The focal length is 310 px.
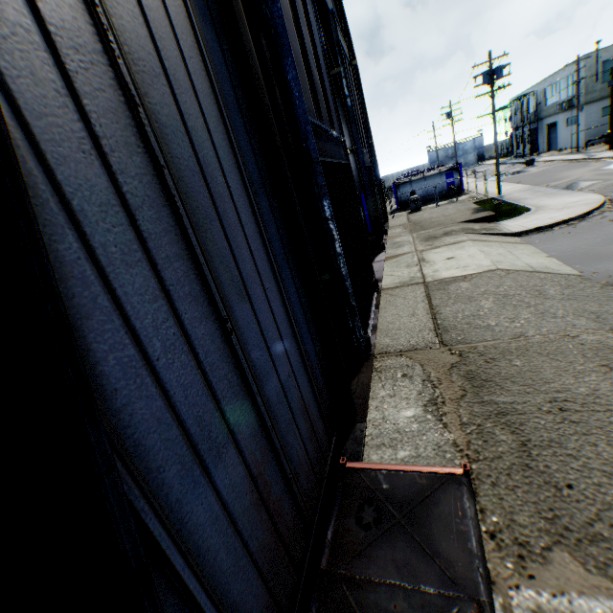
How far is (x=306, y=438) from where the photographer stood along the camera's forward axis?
12.2 ft

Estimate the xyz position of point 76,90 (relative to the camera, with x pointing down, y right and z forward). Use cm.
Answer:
(-117, -125, 167)

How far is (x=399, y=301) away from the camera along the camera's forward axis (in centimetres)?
963

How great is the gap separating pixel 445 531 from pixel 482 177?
1982 inches

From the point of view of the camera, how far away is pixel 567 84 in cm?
3941

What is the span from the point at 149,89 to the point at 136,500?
2.65 metres

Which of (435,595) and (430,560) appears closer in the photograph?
(435,595)

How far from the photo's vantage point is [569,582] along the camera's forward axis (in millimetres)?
2762

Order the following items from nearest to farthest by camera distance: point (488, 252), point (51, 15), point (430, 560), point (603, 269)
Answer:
point (51, 15), point (430, 560), point (603, 269), point (488, 252)

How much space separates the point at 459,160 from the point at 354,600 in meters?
85.6

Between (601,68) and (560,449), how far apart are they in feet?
173

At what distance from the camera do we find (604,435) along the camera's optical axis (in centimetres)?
390

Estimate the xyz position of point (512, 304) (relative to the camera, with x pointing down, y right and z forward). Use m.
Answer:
(-0.06, 5.06, 7.52)

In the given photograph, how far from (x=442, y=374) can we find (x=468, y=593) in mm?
4205

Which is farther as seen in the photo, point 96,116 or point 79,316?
point 96,116

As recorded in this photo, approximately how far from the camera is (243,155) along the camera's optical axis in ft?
11.2

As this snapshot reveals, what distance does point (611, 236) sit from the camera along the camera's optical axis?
11391 mm

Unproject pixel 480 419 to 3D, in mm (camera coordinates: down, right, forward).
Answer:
(1714, 2648, 4668)

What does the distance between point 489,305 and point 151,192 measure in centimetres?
813

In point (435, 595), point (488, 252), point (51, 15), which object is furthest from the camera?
point (488, 252)

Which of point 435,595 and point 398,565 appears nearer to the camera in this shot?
point 435,595

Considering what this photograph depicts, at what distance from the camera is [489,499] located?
11.8 ft

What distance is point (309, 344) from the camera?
14.4 feet
